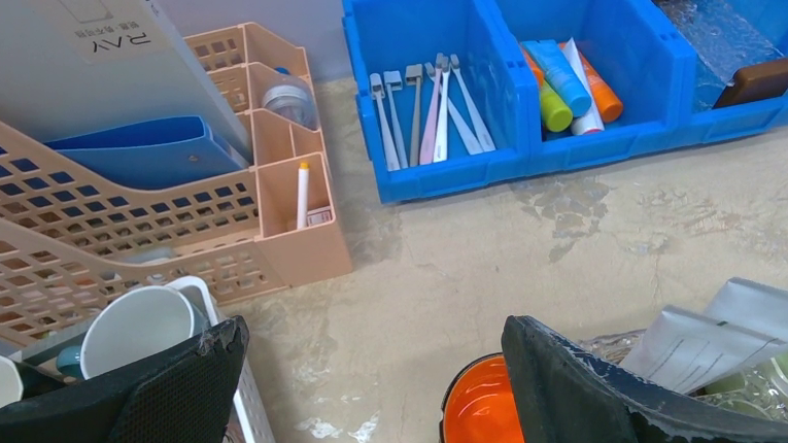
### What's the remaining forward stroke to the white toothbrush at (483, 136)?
14.1 in

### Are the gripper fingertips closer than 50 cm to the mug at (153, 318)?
Yes

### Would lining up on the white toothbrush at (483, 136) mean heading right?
Yes

